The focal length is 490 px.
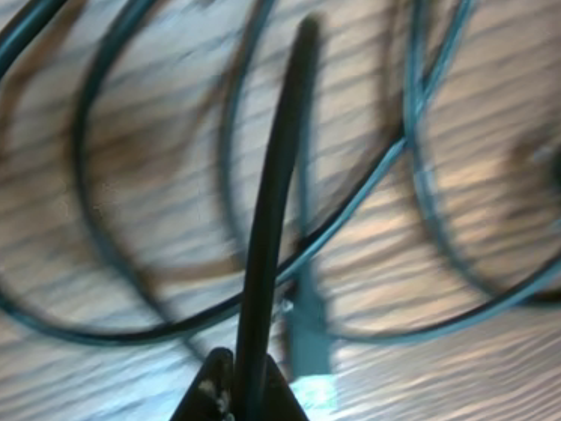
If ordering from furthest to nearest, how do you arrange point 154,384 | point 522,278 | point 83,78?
point 522,278 → point 154,384 → point 83,78

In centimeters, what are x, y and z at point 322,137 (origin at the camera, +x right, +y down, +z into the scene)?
(1.2, -2.2, 14.5)

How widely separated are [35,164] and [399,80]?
0.349ft

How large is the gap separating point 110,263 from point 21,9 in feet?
0.228

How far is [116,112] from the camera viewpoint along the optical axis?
0.415 feet

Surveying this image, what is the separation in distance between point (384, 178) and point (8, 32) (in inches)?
4.41

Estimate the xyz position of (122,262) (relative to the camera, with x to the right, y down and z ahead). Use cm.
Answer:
(-4.5, 1.5, 13.6)

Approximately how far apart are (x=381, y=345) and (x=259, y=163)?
7.7cm

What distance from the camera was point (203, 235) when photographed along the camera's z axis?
141mm

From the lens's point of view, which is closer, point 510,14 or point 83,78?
point 83,78

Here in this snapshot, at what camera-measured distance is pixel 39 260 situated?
0.424 feet

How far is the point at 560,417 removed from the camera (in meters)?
0.202

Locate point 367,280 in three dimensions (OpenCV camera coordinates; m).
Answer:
(0.028, 0.023, 0.161)

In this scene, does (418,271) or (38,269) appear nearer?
(38,269)

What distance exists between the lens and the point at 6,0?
4.46 inches

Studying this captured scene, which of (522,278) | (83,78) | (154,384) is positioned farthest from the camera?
(522,278)

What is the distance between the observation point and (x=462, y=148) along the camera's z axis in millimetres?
160

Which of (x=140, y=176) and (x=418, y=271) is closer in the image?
(x=140, y=176)

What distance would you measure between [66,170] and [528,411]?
7.49 inches

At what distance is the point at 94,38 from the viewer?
12.1 centimetres

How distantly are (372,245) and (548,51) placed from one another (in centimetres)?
8.5

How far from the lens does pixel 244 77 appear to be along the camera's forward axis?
0.135m

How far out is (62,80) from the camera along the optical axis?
121mm
